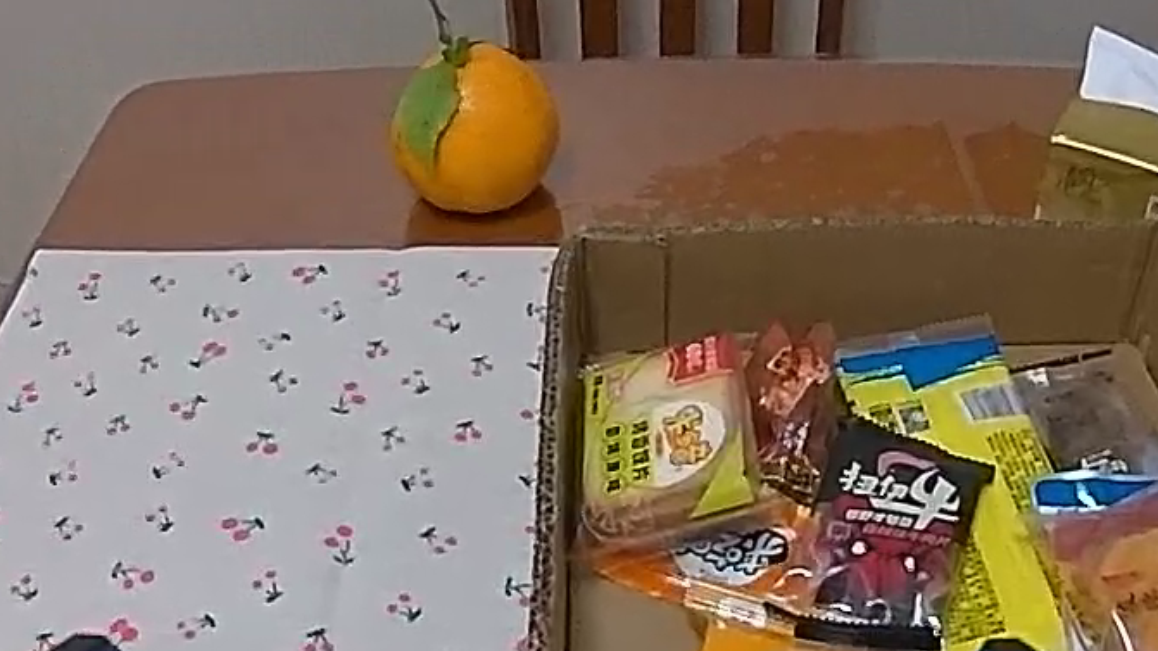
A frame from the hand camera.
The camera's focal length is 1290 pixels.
To shift a digital zoom from framing the yellow packet @ [996, 591] to framing the orange @ [478, 123], which horizontal direction must the view pan in the image, right or left? left
If a visual-servo error is the yellow packet @ [996, 591]'s pixel position minus the orange @ [478, 123]'s, does the x part of that error point left or right? right
Which of the yellow packet @ [996, 591] or the orange @ [478, 123] could the wrist camera touch with a shorter straight move? the yellow packet
